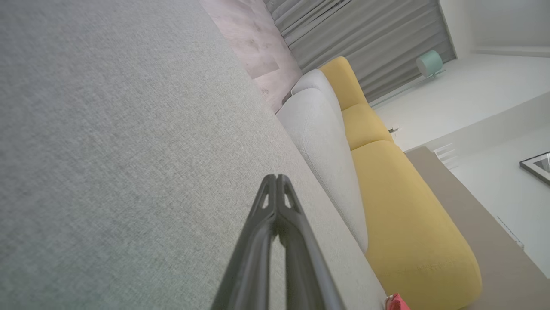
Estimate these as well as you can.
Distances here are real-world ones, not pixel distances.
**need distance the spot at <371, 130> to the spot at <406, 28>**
228.8 cm.

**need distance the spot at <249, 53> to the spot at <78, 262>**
177.4 cm.

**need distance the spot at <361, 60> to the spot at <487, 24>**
156.0 cm.

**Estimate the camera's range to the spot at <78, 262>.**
9.9 cm.

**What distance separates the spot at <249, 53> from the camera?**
162.2 cm.

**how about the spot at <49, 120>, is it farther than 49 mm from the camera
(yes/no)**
Yes.

